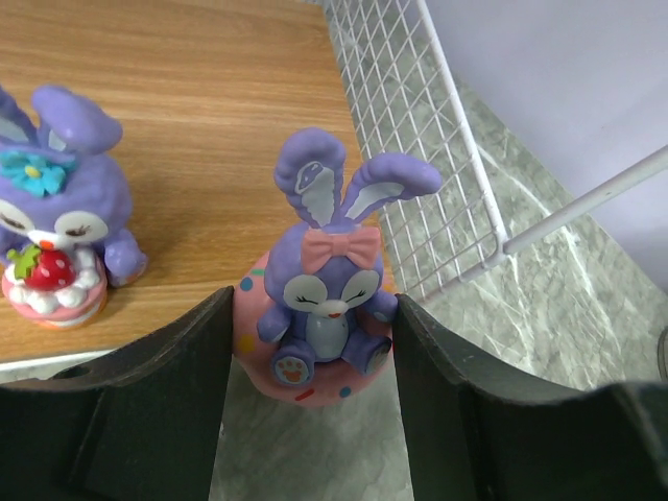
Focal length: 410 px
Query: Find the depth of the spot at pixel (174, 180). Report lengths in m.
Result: Its depth is about 0.169 m.
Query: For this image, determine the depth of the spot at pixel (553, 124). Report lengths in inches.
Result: It's 11.9 in away.
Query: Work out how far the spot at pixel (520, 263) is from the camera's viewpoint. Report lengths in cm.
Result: Depth: 23.6 cm.
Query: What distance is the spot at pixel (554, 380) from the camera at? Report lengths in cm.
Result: The camera is 21.2 cm from the spot at pixel (554, 380).
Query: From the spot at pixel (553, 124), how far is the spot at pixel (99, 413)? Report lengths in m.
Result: Somewhere around 0.337 m.
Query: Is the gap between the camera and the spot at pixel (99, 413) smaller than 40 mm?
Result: no
